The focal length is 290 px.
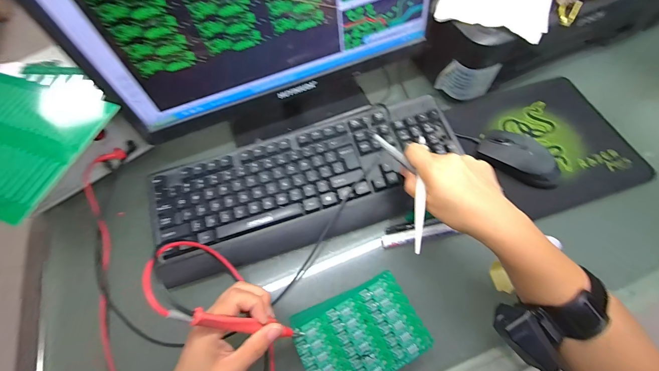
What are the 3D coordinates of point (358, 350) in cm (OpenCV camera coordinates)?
(3.1, 17.4, 30.9)

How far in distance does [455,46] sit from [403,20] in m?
0.129

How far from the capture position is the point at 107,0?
0.274 meters

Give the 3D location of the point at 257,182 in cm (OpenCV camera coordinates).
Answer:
(-9.7, -0.4, 39.5)

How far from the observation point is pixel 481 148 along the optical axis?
0.424 metres

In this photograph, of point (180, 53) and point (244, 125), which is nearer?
point (180, 53)

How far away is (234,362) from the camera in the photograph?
261 mm

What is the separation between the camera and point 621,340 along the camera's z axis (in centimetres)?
25.3

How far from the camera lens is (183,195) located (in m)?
0.392

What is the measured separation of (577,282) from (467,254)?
156mm

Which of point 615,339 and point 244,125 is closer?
point 615,339

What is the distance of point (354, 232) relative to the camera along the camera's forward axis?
0.399 m

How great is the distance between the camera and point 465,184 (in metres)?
0.290

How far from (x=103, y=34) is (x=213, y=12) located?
0.110 meters

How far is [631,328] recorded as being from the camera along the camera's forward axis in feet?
0.847

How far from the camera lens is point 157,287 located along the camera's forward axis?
0.367 m

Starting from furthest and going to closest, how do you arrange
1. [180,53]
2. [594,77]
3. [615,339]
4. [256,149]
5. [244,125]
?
[594,77], [244,125], [256,149], [180,53], [615,339]

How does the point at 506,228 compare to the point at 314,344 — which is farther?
the point at 314,344

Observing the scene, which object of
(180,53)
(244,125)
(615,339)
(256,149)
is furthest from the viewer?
(244,125)

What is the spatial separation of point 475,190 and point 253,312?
0.797 ft

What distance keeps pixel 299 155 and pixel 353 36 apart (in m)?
0.175

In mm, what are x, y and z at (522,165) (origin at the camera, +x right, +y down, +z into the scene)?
(264, -28, 399)

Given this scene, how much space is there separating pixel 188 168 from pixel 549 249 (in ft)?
1.426
